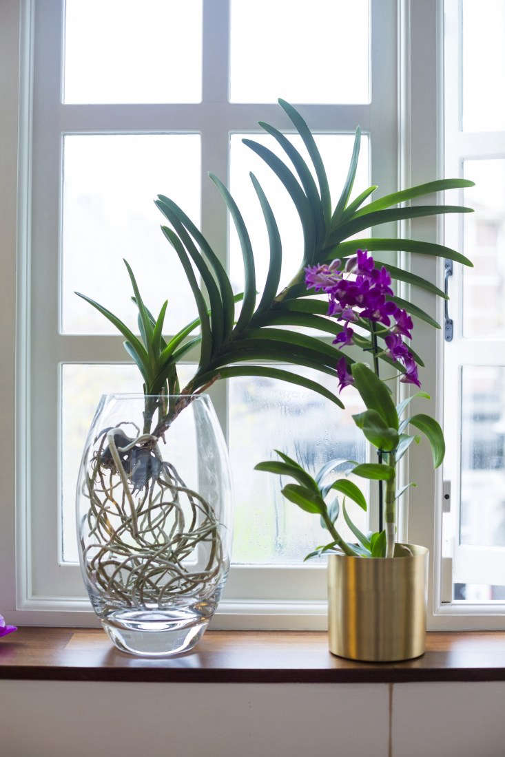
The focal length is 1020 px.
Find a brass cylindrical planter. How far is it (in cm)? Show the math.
Pixel: (377, 605)
Endpoints: (361, 658), (399, 544)
Size in the image = √((399 − 361)² + (658 − 544)²) = 120 px
True size ≈ 15.9 cm
Distance from the camera = focal length × true size / size in the image = 1020 × 15.9 / 120 = 135.2 cm
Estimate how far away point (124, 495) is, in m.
1.320
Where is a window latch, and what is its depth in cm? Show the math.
Pixel: (446, 304)
Endpoints: (446, 259), (447, 340)
Size in the image = √((447 − 446)² + (340 − 259)²) = 81 px
True size ≈ 12.3 cm
Distance from the camera = focal length × true size / size in the image = 1020 × 12.3 / 81 = 154.9 cm
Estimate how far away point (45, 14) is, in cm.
158.0
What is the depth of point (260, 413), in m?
1.562
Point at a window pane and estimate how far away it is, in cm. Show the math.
Pixel: (80, 422)
Endpoints: (63, 559), (107, 365)
Size in the image = √((107 − 63)² + (559 − 365)²) = 199 px
True size ≈ 30.5 cm
Distance from the camera = focal length × true size / size in the image = 1020 × 30.5 / 199 = 156.3 cm
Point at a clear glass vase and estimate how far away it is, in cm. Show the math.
Pixel: (153, 519)
Endpoints: (153, 396), (153, 656)
Size in the image = 656 − 396 = 260 px
True size ≈ 33.7 cm
Distance from the camera = focal length × true size / size in the image = 1020 × 33.7 / 260 = 132.2 cm
